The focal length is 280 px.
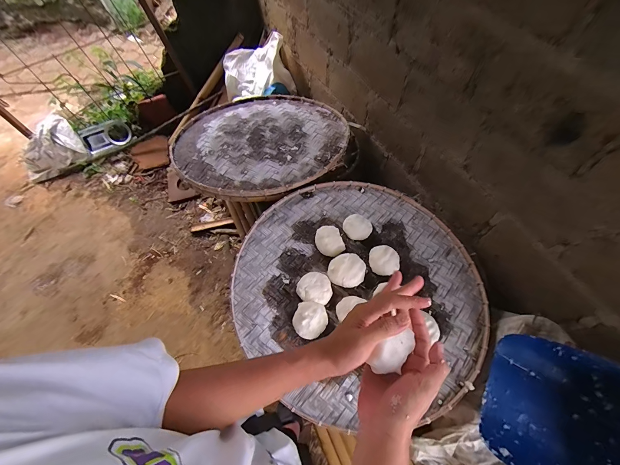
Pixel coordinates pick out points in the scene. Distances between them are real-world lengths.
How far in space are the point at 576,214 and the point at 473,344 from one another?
389 mm

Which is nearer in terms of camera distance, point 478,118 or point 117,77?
point 478,118

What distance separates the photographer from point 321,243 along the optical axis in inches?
33.16

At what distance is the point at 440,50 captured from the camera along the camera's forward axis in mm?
728

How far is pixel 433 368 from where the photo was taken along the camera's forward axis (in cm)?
33.4

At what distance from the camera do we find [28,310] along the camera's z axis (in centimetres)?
132.6

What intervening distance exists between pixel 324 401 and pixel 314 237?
1.451 ft

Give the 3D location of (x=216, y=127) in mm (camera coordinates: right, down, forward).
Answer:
(-392, -443, 1182)

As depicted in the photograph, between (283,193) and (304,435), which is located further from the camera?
(304,435)

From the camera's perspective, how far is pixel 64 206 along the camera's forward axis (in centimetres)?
161.8

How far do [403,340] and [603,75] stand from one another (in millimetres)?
571

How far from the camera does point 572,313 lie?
706mm

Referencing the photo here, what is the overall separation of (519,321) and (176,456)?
2.792 ft

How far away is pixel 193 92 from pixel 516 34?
1720 millimetres

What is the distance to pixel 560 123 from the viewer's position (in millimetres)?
575

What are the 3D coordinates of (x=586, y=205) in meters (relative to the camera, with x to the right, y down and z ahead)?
(0.577, -0.057, 0.586)

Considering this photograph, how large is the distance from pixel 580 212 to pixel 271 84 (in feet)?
4.385

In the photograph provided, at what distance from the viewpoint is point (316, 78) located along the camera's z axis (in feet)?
4.403

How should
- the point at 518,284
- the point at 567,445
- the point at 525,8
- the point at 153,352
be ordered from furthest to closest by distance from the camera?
the point at 518,284 → the point at 567,445 → the point at 525,8 → the point at 153,352

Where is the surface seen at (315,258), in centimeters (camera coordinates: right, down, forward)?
(1.8, 8.0, 85.2)

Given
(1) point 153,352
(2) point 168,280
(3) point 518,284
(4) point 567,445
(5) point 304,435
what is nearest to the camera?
(1) point 153,352

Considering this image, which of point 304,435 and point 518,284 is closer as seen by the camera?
point 518,284

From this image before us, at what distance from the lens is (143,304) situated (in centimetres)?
136.8
